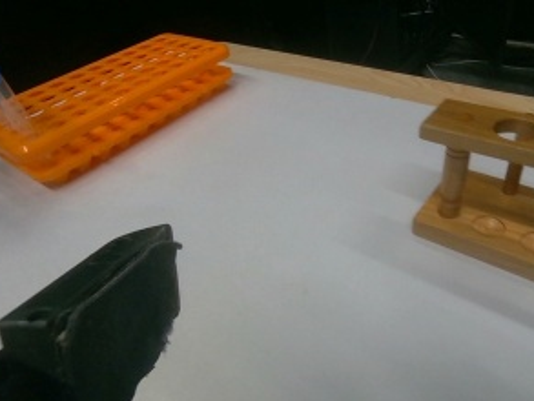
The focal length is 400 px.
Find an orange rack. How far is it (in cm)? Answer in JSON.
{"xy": [95, 110], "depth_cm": 36.1}
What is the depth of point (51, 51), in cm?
98.6
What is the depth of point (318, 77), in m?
0.518
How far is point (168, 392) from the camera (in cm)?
20.8
